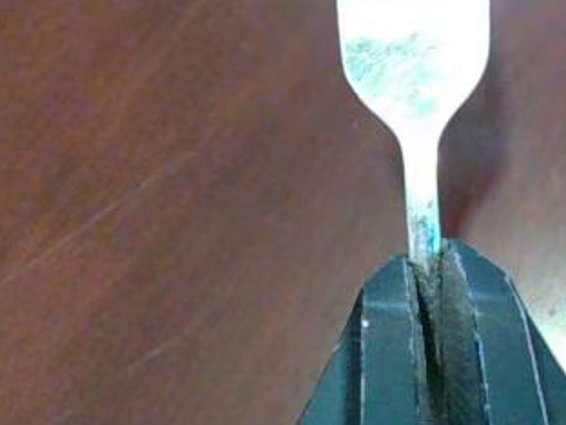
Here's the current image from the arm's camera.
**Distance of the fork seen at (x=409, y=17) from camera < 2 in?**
No.

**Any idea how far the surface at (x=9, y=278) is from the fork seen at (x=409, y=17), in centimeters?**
11.0 cm.

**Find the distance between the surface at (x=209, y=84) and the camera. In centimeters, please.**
17.1 cm.

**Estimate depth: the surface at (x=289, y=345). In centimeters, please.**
14.2 cm.

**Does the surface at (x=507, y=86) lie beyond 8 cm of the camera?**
Yes.

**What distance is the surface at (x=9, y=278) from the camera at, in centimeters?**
17.3 cm.

